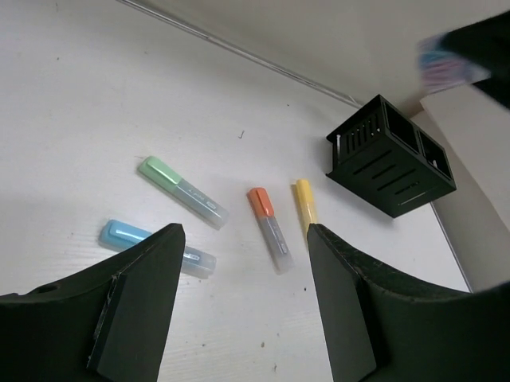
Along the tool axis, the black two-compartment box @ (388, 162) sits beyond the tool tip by 28.4 cm.
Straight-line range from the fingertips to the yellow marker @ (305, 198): 33.6 cm.
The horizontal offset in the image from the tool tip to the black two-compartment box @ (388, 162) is 22.4 cm right.
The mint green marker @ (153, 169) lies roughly 23.5 cm from the fingertips.
